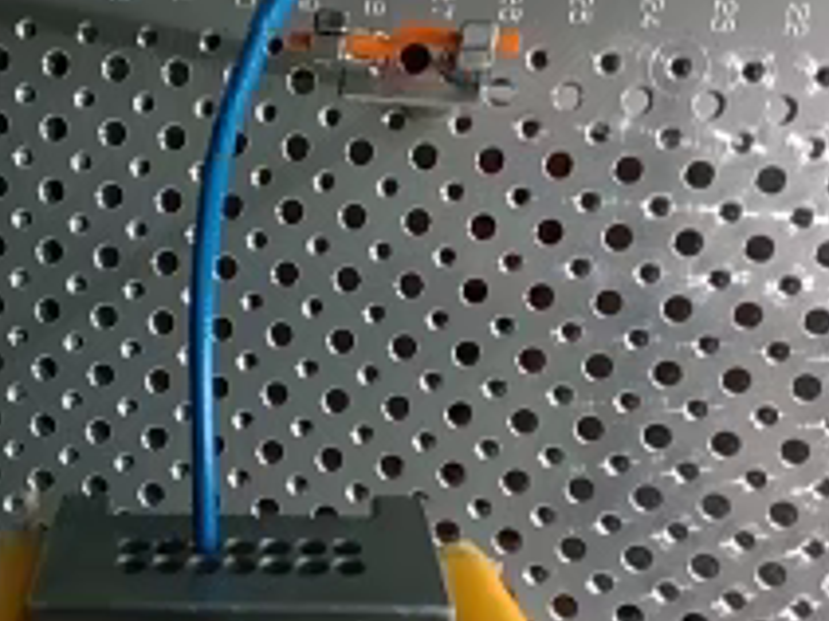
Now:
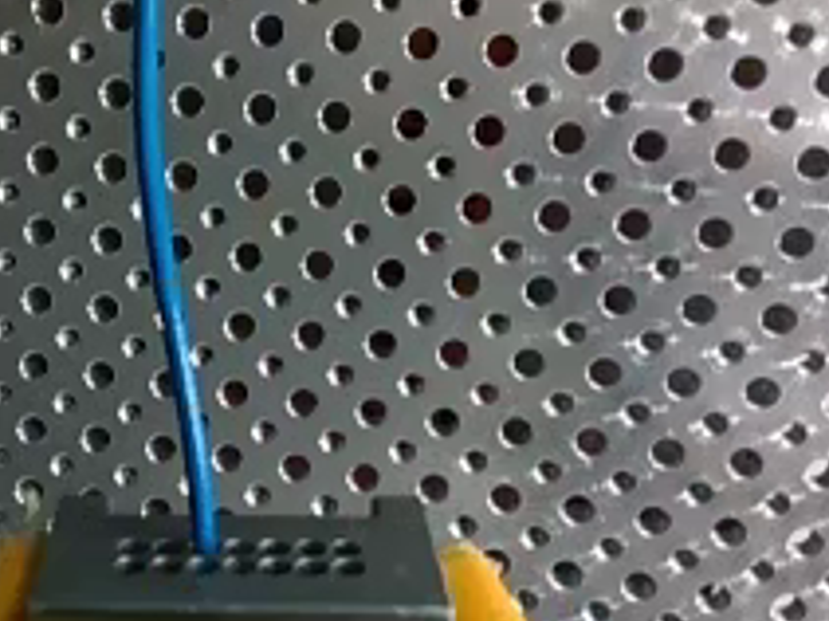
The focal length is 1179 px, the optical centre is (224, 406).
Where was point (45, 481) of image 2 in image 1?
out of view
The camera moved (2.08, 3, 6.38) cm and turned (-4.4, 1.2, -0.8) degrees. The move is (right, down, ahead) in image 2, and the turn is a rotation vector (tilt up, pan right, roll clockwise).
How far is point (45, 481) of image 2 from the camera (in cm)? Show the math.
Match in image 1: out of view, so can't triangulate
Depth ~ 35.9 cm
